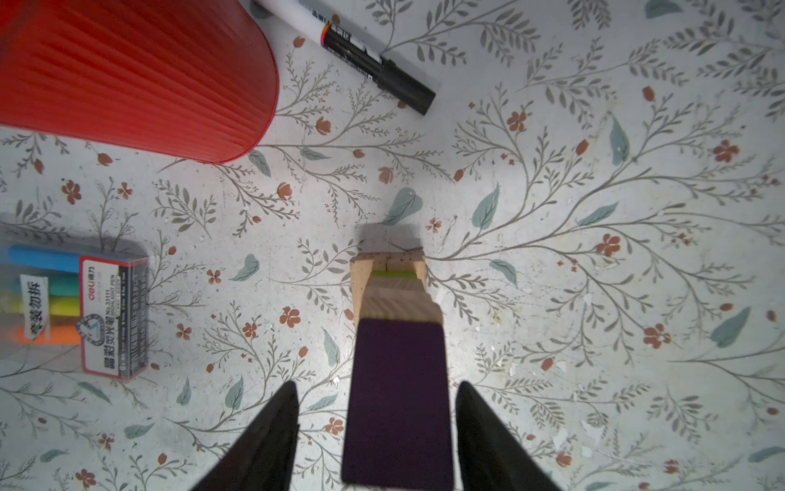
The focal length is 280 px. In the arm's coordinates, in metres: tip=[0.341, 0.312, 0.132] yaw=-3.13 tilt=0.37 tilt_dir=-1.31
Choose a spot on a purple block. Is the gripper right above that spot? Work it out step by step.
Purple block: at (399, 404)
Spot straight below the gripper: (375, 396)
Error right in the picture ≈ 0.008 m
Error up in the picture ≈ 0.009 m, ignoring height (the point only appears below the landing spot because of the viewpoint)
Picture right, in the arm's axes = (cos(yaw), sin(yaw)) = (cos(-3.13), sin(-3.13)) = (-1.000, -0.012)
Picture up, in the arm's axes = (-sin(yaw), cos(yaw)) = (0.012, -1.000)
Move = error right × picture right + error up × picture up = 0.008 × (-1.000, -0.012) + 0.009 × (0.012, -1.000) = (-0.008, -0.009) m
Goal = tip + move = (0.341, 0.312) + (-0.008, -0.009) = (0.333, 0.303) m
Distance to move = √((-0.008)² + (-0.009)²) = 0.012 m
Lined up (within 0.02 m)? 0.012 < 0.02, so yes
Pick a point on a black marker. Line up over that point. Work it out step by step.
Black marker: at (365, 55)
Spot straight below the gripper: (375, 396)
Error right in the picture ≈ -0.016 m
Error up in the picture ≈ 0.151 m
Picture right, in the arm's axes = (cos(yaw), sin(yaw)) = (cos(-3.13), sin(-3.13)) = (-1.000, -0.012)
Picture up, in the arm's axes = (-sin(yaw), cos(yaw)) = (0.012, -1.000)
Move = error right × picture right + error up × picture up = -0.016 × (-1.000, -0.012) + 0.151 × (0.012, -1.000) = (0.018, -0.151) m
Goal = tip + move = (0.341, 0.312) + (0.018, -0.151) = (0.359, 0.161) m
Distance to move = √(0.018² + (-0.151)²) = 0.152 m
Lined up to begin with (within 0.02 m)? 0.152 ≥ 0.02, so no
